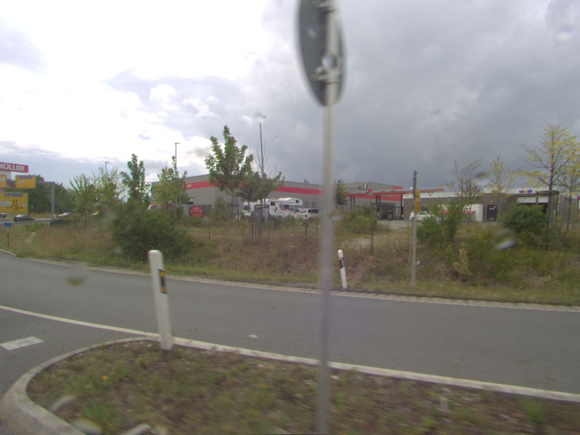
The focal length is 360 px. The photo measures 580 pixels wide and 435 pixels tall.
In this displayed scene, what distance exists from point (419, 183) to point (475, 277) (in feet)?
12.8

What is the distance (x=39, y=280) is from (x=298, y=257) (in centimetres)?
907

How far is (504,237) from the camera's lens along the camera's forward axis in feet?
41.5

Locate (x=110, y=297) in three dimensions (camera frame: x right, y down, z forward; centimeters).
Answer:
(-414, 177, 815)

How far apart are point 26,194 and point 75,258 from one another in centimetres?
2494

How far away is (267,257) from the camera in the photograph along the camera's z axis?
15.8 meters

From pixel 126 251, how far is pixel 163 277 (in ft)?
53.4

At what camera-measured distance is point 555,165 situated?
1382 cm

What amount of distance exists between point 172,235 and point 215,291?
894cm

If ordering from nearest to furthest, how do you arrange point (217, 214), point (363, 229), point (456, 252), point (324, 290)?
point (324, 290)
point (456, 252)
point (363, 229)
point (217, 214)

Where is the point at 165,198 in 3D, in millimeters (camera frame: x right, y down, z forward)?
(-8440, -1259, 24062)

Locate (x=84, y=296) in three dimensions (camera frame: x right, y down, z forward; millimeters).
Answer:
(-4867, 1794, 8383)

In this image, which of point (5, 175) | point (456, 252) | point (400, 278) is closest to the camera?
point (400, 278)

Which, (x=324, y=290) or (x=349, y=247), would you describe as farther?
(x=349, y=247)

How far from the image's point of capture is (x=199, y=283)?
10730 mm

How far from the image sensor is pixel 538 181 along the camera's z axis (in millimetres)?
13926

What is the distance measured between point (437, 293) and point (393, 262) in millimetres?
3790

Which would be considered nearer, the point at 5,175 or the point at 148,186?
the point at 148,186

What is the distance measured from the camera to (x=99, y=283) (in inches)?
405

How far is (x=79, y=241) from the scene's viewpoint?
21923 millimetres

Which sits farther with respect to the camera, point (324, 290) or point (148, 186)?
point (148, 186)

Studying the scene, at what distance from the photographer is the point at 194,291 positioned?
9.15 m

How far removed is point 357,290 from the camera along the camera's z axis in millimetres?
9473
